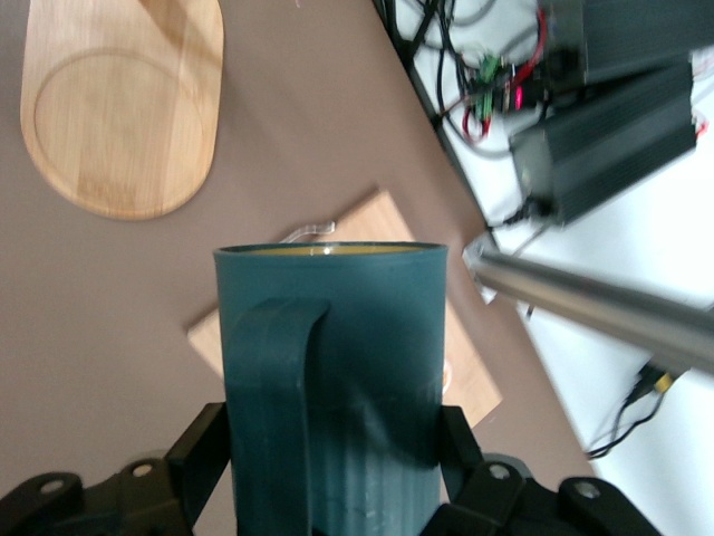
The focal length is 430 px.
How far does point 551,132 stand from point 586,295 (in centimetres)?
19.4

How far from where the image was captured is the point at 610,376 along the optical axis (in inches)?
27.84

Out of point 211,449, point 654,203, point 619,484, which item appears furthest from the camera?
point 619,484

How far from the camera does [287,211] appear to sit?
16.62 inches

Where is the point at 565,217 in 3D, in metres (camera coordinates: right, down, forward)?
(0.237, -0.064, 0.499)

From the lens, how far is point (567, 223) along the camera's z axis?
1.650 ft

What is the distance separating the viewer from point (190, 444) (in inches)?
4.94

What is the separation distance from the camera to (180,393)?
1.376 ft

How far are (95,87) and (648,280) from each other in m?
0.776

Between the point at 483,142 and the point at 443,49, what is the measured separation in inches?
4.43

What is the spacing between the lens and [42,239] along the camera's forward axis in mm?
347

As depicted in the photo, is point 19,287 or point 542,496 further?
point 19,287

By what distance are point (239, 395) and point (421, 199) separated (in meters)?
0.398

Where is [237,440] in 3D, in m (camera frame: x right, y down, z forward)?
(-0.033, 0.044, 0.114)

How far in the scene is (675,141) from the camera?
1.782 ft

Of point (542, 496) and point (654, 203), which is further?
point (654, 203)

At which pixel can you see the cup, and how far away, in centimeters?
(335,381), 11.6 centimeters

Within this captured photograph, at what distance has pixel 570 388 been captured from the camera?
0.670 meters
